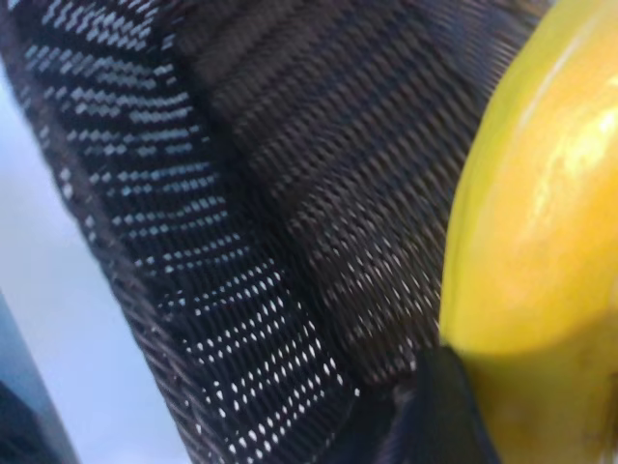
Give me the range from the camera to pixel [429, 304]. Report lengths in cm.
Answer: 26.6 centimeters
